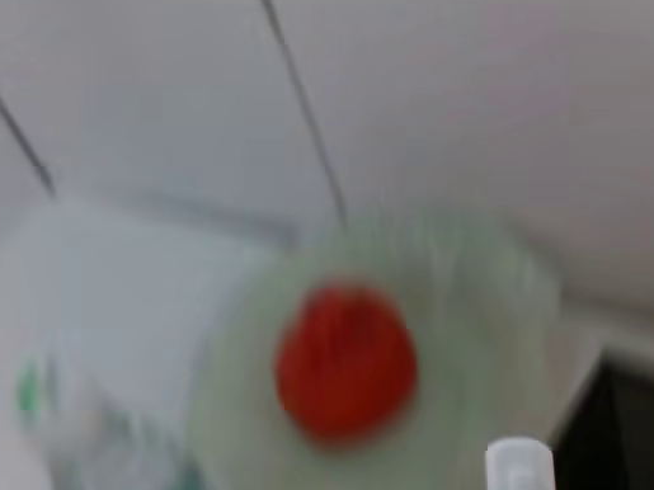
depth at the spot at pixel (619,137): 40.0 cm.
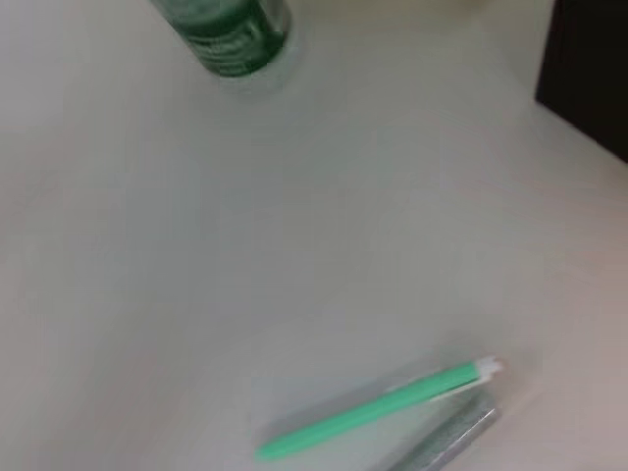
depth at the spot at pixel (450,431): 28.6 cm.
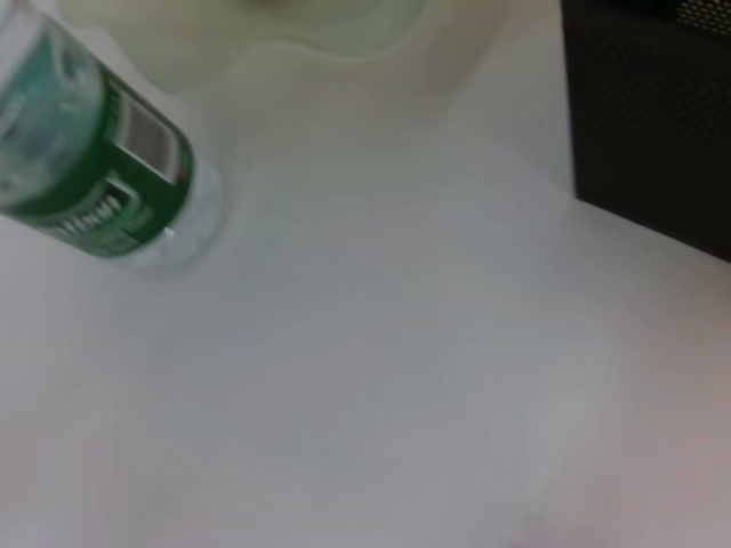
depth at the spot at pixel (167,360): 26.9 cm.
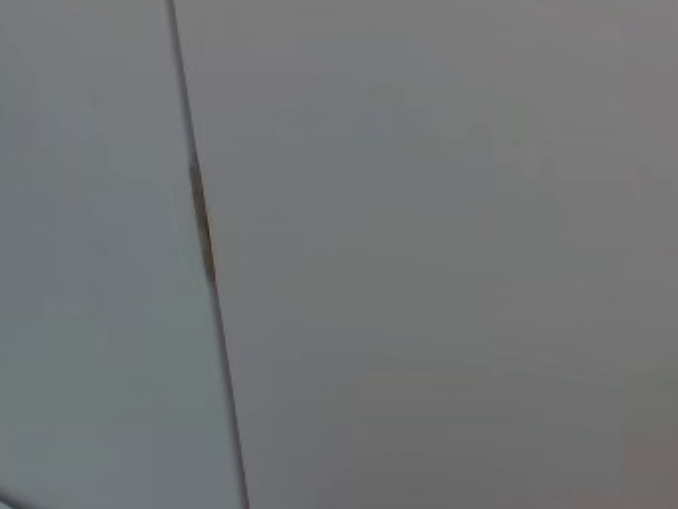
depth at the spot at pixel (164,12): 42.6 cm.
